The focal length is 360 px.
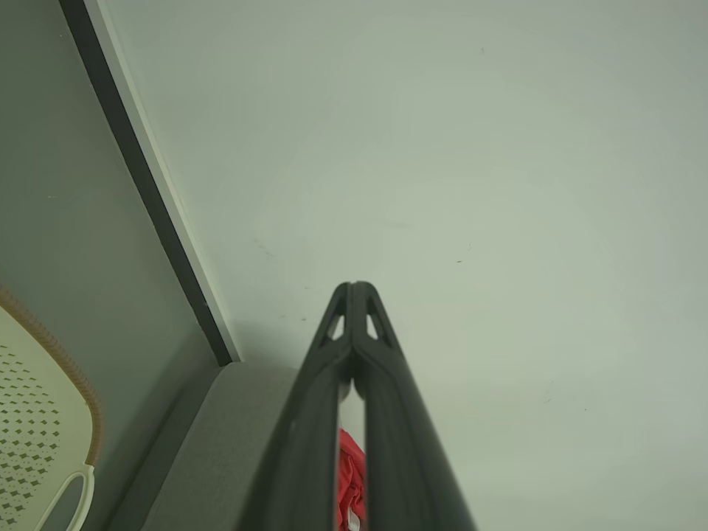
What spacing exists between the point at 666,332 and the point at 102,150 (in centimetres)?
114.8

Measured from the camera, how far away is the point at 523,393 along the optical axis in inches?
34.84

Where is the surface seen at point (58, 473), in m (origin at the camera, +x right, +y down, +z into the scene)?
(-0.331, 0.233, 0.368)

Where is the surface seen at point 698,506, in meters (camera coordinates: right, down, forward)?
(1.215, 0.844, 1.135)

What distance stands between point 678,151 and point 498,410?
0.69 m

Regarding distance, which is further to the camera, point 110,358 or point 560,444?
point 560,444

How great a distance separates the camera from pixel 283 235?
2.250ft

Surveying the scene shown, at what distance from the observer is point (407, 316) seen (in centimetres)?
78.0

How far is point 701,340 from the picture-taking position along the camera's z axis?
74.0 cm

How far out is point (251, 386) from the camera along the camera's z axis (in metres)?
0.71

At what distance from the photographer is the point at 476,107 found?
551 millimetres

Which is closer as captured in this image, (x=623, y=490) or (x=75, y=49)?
(x=75, y=49)

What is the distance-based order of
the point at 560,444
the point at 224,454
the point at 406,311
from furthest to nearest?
the point at 560,444
the point at 406,311
the point at 224,454

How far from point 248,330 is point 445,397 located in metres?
0.53

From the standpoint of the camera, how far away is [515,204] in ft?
2.07

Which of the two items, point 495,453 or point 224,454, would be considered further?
point 495,453

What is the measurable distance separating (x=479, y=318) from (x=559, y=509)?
99.4 centimetres

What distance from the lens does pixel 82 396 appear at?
0.37 metres

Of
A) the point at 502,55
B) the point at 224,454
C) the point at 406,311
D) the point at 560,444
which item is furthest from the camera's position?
the point at 560,444

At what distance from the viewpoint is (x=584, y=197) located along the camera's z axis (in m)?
0.61

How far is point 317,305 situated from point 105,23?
58.6cm

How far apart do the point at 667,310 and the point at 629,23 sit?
0.55m

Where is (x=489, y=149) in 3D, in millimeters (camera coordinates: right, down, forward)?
(220, -188, 584)
